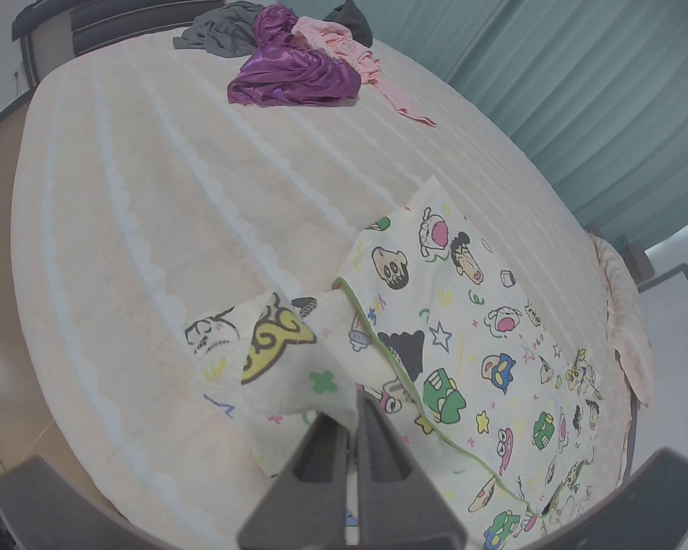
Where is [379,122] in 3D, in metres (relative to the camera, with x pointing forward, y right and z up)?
(0.335, 0.058, 0.257)

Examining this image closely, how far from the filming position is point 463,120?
0.56 metres

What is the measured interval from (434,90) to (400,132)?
55.5 centimetres

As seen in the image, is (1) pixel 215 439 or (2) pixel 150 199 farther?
(2) pixel 150 199

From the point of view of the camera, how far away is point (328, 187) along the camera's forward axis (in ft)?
0.74

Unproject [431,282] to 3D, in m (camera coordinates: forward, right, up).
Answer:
(0.197, 0.080, -0.007)

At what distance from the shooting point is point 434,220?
225 millimetres

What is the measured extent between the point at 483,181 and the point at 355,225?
34.5 centimetres

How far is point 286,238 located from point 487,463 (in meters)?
0.26

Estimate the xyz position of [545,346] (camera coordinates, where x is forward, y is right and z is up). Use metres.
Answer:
(0.236, 0.277, -0.098)

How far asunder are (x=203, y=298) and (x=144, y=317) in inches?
1.71

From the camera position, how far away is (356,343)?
152 mm

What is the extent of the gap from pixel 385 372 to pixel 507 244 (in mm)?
311

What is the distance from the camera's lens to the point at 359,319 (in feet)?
0.53

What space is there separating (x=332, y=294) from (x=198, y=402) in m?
0.11

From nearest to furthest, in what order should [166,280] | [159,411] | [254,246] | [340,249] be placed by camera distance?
[159,411]
[166,280]
[254,246]
[340,249]

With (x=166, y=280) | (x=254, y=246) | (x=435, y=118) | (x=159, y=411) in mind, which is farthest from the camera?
(x=435, y=118)

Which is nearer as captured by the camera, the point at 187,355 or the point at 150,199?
the point at 187,355

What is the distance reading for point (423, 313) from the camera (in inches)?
7.10

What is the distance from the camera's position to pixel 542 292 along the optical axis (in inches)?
11.86

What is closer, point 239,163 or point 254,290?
point 254,290

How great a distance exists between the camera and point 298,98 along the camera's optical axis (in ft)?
0.91

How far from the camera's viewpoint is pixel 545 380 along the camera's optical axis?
207 mm
